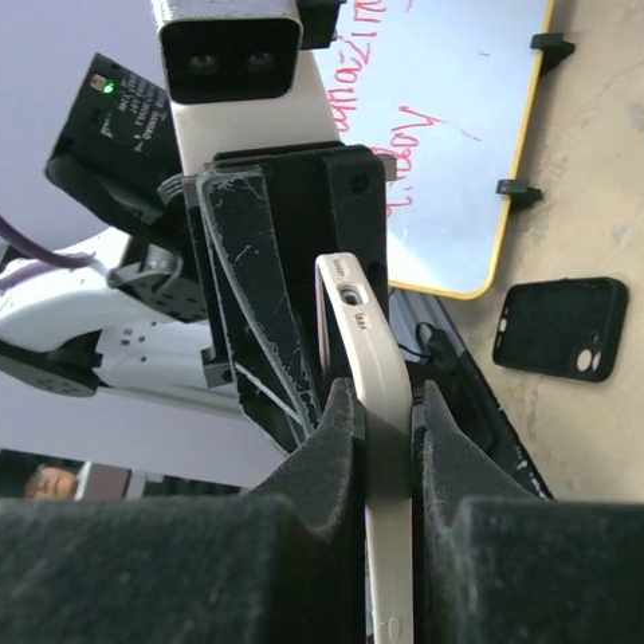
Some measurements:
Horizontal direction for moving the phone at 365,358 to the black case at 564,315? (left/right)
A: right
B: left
A
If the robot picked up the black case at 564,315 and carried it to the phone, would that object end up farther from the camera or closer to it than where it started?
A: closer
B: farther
A
